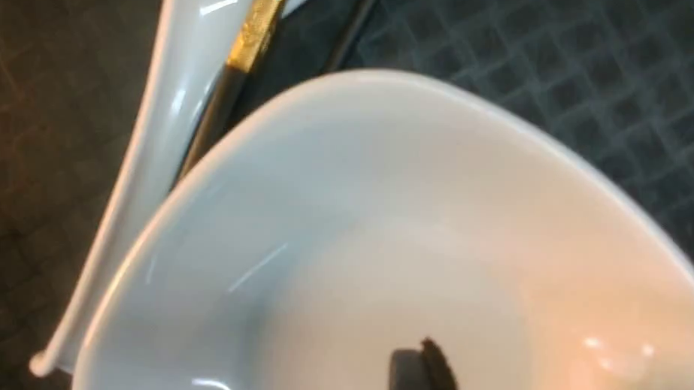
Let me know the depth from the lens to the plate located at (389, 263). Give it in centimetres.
17.9 cm or so.

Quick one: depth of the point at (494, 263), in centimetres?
17.4 cm.

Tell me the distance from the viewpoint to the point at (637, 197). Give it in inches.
It's roughly 6.8 in from the lens.

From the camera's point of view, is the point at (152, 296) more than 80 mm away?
yes

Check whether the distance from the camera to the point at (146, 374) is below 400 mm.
yes

